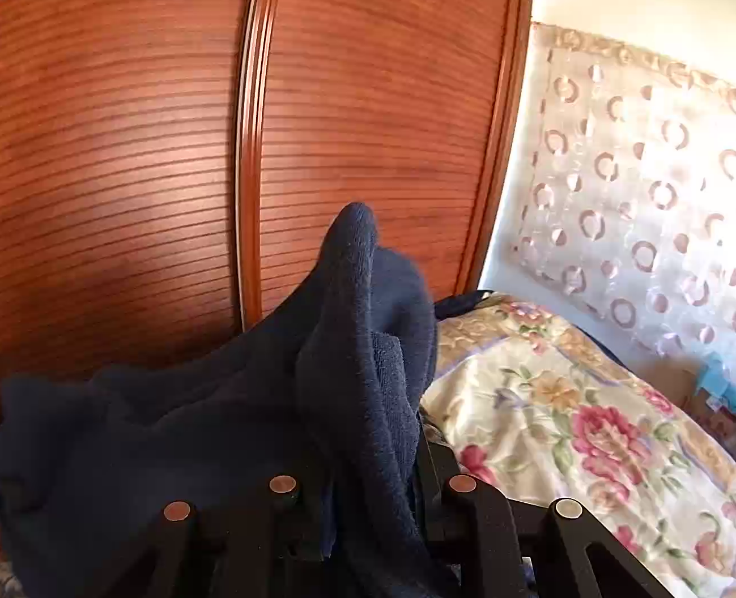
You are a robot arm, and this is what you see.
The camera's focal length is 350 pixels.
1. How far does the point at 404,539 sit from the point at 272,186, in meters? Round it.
The distance is about 0.44m.
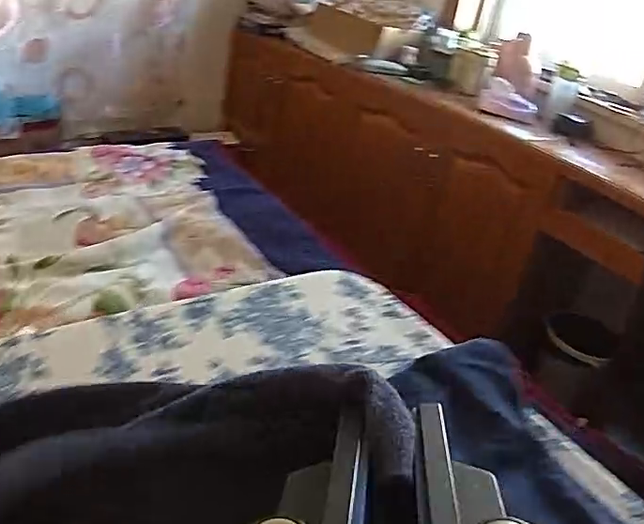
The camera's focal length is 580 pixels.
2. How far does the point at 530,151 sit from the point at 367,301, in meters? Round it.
The distance is about 0.95m.
